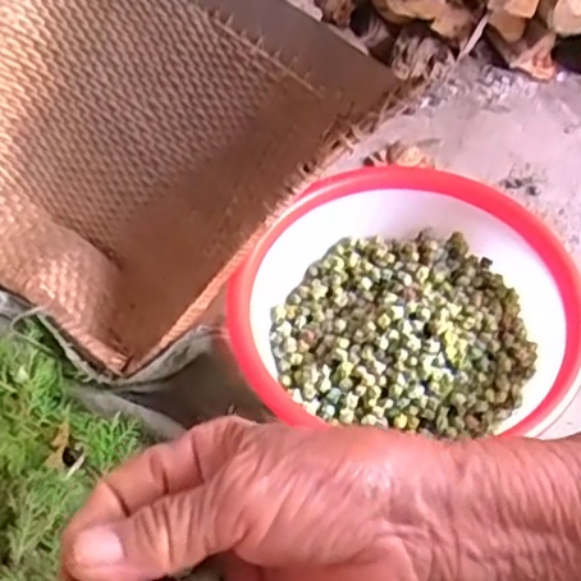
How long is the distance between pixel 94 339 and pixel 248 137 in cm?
26.5

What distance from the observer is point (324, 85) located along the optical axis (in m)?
0.749

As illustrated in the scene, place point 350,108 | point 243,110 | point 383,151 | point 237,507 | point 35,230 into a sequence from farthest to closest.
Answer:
point 383,151 > point 35,230 > point 243,110 > point 350,108 > point 237,507

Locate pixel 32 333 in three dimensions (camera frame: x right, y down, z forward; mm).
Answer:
(-262, 44, 803)

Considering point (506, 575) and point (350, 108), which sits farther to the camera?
point (350, 108)

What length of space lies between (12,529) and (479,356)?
0.467 m

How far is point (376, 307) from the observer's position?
0.822m

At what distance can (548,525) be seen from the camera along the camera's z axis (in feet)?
0.797

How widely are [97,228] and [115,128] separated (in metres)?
0.118

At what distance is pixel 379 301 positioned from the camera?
834mm

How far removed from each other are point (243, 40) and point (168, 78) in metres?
0.099

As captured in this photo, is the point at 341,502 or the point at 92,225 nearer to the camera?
the point at 341,502

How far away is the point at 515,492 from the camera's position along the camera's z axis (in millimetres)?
239

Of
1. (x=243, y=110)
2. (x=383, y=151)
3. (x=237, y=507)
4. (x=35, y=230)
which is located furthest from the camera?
(x=383, y=151)

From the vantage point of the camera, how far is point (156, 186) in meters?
0.877

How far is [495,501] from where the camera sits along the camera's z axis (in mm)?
239

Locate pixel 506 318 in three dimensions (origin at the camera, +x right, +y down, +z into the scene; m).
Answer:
(0.234, 0.030, 0.813)

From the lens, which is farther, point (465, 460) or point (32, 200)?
point (32, 200)

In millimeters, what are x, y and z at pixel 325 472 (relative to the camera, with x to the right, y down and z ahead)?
(11, 56, 235)

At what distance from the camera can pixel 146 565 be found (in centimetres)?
23.5

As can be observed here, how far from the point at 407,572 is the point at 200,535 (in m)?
0.066

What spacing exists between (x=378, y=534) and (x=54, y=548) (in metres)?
0.494

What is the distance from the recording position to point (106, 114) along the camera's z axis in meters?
0.877
